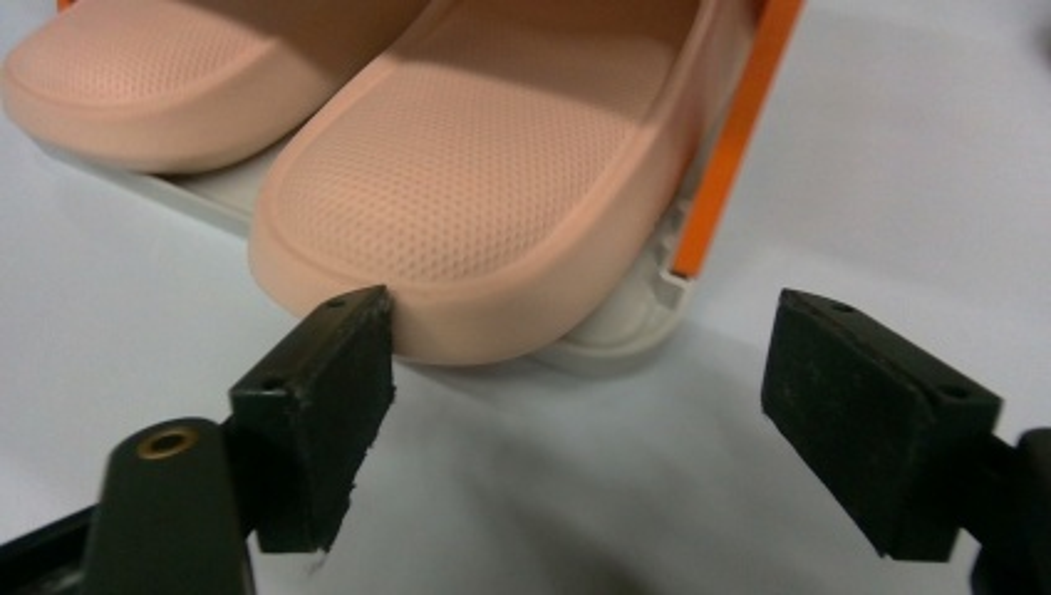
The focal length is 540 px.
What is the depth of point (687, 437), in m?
0.12
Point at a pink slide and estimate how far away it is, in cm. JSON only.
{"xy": [469, 187], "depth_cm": 12.0}
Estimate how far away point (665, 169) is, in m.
0.14
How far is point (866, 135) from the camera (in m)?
0.18
